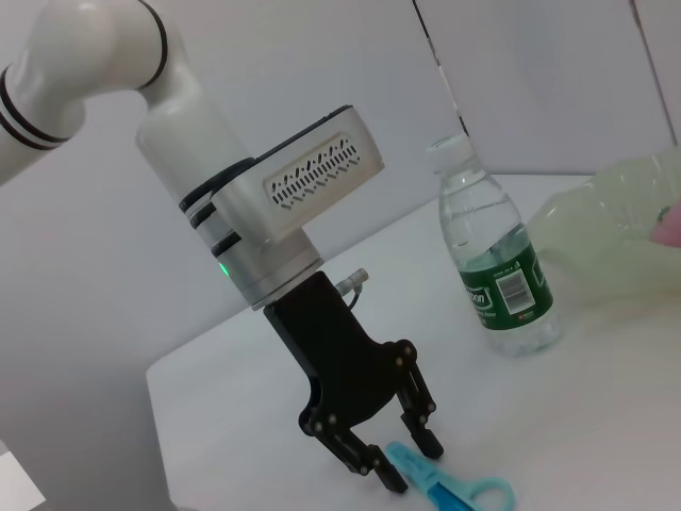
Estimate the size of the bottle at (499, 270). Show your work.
True size ≈ 17.8 cm
Endpoints: (447, 139), (532, 351)
Apparent size = sqrt((532 - 447)^2 + (351 - 139)^2) = 228 px
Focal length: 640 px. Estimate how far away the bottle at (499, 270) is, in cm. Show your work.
Distance = focal length * true size / apparent size = 640 * 17.8 / 228 = 50.0 cm
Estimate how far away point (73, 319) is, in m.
0.870
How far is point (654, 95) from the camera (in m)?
0.662
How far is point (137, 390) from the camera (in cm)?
91.7
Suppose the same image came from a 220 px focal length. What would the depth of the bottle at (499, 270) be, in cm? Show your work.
Distance = focal length * true size / apparent size = 220 * 17.8 / 228 = 17.2 cm
